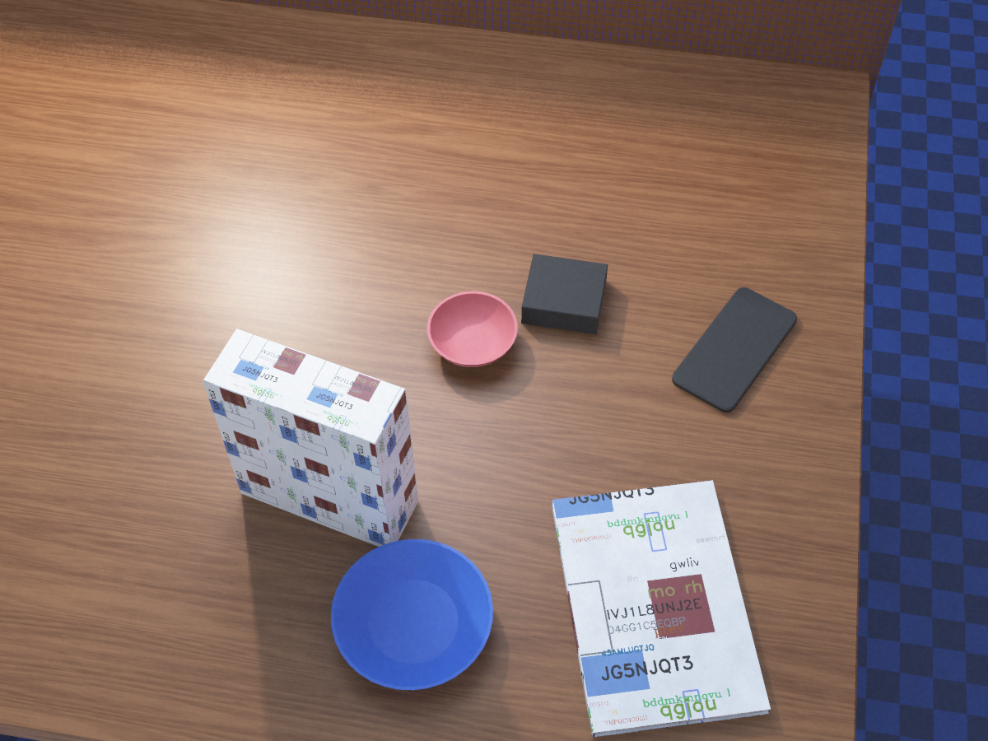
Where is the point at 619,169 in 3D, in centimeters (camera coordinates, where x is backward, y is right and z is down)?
(-154.0, 14.4, -23.0)

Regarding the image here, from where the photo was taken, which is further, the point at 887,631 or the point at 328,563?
the point at 887,631

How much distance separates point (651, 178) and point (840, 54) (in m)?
0.293

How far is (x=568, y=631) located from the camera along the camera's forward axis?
1.228m

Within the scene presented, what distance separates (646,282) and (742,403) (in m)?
0.176

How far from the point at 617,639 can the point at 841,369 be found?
387mm

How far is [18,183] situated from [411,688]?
2.527ft

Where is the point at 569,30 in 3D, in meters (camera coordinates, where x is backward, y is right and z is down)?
(-1.648, 0.092, -0.416)

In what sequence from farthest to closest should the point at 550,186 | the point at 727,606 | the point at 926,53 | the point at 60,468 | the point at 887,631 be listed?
the point at 926,53 → the point at 887,631 → the point at 550,186 → the point at 60,468 → the point at 727,606

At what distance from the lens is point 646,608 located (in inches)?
48.31

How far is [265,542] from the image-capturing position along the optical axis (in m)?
1.281

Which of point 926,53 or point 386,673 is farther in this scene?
point 926,53

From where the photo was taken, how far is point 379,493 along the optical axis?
46.47 inches

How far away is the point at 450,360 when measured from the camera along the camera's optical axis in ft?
4.464

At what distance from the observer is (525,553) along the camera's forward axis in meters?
1.272

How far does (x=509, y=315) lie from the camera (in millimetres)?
1397

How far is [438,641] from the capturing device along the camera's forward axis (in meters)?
1.219
